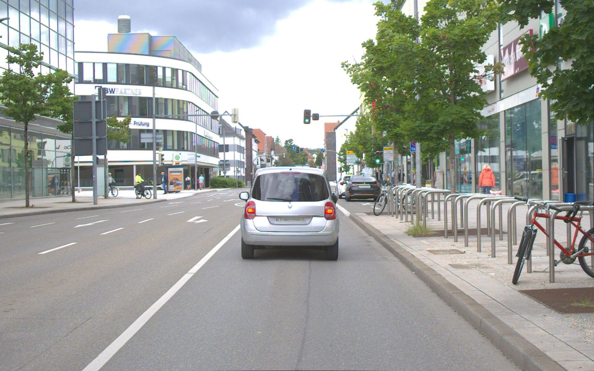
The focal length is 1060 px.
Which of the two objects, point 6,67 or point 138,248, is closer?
point 138,248

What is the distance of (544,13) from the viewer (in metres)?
11.0

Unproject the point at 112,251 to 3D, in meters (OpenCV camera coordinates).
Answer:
(-3.54, 1.35, 20.57)

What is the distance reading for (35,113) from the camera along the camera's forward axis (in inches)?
1946

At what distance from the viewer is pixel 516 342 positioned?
895 centimetres

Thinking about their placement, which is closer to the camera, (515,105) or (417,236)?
(417,236)

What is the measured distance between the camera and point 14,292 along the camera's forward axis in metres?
13.6

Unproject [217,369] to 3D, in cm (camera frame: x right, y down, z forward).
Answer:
(-61, 147, 835)

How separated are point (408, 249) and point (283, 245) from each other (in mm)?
3185

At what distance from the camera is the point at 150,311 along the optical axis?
1155 centimetres

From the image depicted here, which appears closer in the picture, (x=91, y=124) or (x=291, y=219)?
(x=291, y=219)

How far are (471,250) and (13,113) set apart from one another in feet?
111

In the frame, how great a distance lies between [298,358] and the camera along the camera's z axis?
8826mm

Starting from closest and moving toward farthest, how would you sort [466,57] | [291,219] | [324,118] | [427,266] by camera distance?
[427,266], [291,219], [466,57], [324,118]

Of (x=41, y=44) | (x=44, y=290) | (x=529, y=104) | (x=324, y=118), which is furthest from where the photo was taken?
(x=324, y=118)

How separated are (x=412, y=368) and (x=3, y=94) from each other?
38744 mm

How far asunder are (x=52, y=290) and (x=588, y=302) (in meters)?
6.84

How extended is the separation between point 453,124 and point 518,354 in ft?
45.1

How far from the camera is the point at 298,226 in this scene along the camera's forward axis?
56.1ft

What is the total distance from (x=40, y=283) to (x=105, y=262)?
10.5 ft

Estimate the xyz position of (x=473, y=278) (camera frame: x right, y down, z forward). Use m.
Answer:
(2.36, 1.27, 13.98)

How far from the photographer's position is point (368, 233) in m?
26.4

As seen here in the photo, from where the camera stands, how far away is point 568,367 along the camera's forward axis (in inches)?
310
